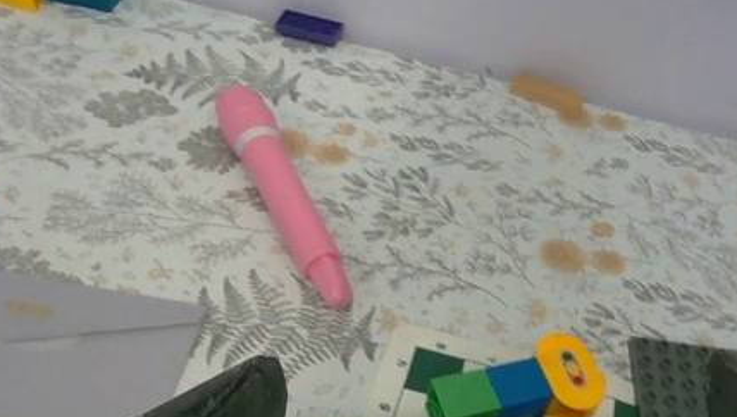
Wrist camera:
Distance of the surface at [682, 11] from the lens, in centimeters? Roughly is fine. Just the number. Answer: 69
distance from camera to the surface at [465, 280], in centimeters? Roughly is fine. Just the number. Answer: 58
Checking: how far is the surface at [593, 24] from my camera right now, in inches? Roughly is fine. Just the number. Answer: 28
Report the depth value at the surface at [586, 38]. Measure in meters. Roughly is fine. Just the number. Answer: 0.74
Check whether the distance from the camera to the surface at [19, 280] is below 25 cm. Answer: No.
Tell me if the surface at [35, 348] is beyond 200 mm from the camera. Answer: Yes.
